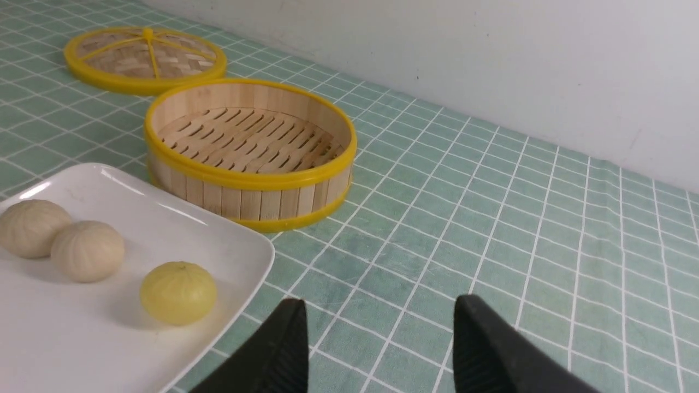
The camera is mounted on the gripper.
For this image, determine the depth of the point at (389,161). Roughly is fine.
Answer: 0.66 m or so.
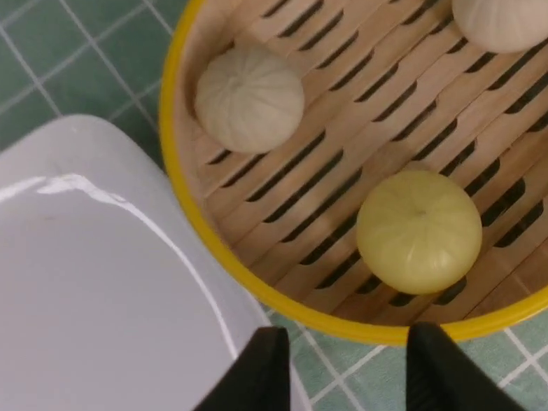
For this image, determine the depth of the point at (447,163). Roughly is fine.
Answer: 0.31 m or so.
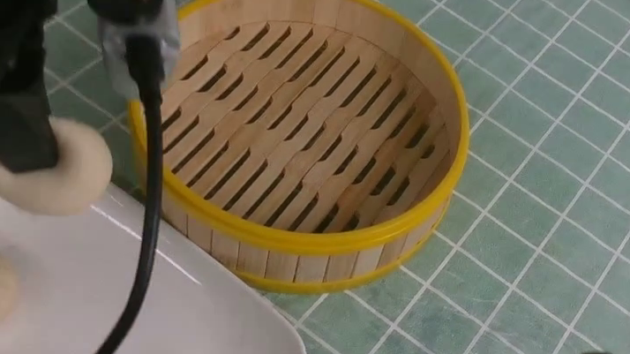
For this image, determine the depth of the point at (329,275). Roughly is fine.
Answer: 0.51 m or so.
